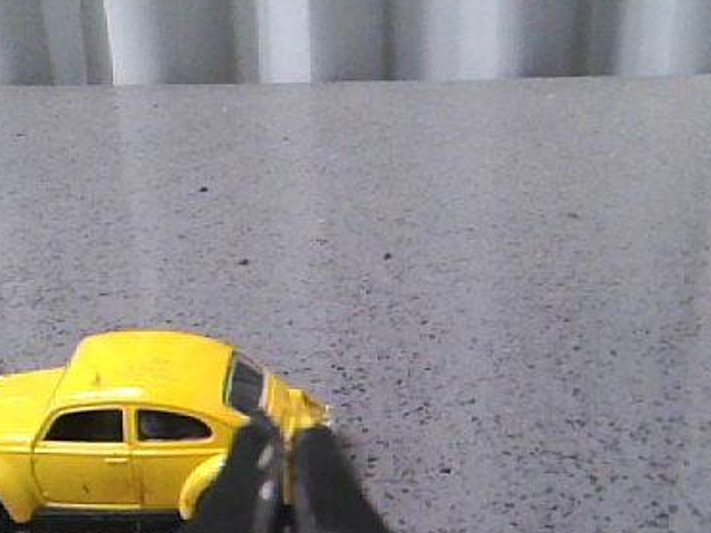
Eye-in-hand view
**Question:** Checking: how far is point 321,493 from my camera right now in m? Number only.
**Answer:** 0.094

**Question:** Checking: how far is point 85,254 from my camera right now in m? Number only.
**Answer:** 0.402

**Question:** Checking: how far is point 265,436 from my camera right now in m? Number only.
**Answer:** 0.109

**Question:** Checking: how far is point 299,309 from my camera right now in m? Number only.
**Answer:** 0.352

